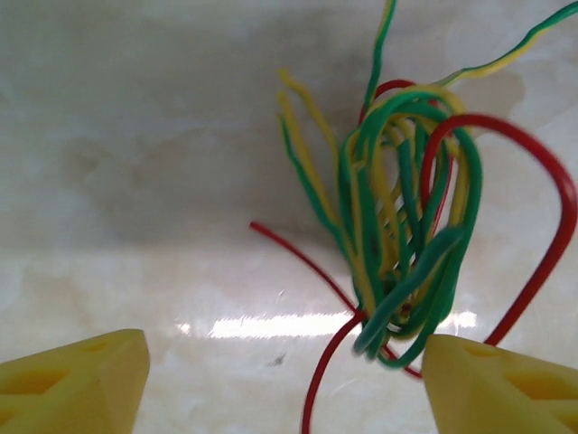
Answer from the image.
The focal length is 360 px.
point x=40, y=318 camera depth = 14 cm
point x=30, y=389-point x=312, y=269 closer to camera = Point x=30, y=389
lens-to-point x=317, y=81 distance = 13 cm
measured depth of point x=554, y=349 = 15 cm
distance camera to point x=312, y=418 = 16 cm
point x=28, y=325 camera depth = 14 cm
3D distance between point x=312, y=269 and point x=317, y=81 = 7 cm
